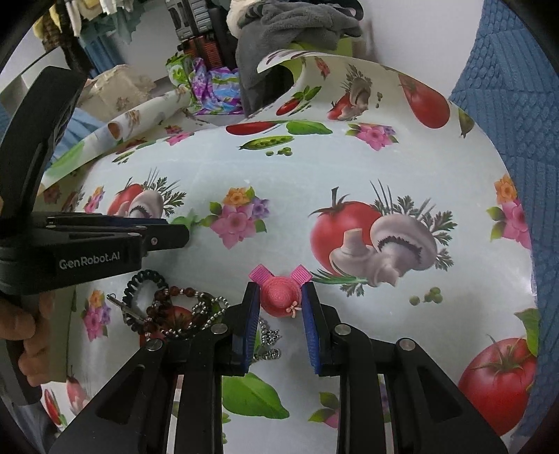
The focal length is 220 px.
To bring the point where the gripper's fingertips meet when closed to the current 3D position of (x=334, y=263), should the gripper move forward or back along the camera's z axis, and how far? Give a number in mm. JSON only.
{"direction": "forward", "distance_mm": 21}

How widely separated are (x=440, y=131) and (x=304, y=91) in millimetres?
353

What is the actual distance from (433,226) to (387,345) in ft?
0.387

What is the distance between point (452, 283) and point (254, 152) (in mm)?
208

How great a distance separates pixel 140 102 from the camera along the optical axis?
0.553 meters

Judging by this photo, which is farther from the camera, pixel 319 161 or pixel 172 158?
pixel 172 158

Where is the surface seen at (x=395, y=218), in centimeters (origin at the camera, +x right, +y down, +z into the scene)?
(9.5, -1.2, 15.4)

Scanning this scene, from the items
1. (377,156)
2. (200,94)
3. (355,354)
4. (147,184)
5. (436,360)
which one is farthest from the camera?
(200,94)

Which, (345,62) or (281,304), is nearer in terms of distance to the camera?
(281,304)

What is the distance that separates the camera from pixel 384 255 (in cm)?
14.4

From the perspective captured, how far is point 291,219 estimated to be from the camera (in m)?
0.170

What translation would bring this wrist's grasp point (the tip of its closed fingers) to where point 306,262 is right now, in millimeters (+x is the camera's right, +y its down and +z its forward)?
(20, -15, 24)

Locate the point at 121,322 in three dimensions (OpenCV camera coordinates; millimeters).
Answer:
(-139, 79, 142)

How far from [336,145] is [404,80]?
0.106m

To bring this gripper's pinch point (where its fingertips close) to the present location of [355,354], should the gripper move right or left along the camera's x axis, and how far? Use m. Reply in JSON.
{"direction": "right", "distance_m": 0.026}

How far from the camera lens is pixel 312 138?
20.1cm

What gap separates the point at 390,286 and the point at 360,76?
0.908 feet

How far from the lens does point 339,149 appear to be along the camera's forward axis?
0.628 ft

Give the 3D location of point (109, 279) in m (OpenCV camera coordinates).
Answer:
(-0.167, 0.046, 0.162)

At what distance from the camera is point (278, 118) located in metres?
0.414

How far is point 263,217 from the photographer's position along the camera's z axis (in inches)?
6.84

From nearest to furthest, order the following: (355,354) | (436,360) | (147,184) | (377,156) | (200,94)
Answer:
(355,354)
(436,360)
(377,156)
(147,184)
(200,94)

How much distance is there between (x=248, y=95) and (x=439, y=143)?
2.037 feet

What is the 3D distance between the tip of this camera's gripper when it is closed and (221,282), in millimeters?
49

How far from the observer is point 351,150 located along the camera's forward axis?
0.621 feet

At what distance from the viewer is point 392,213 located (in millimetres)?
157
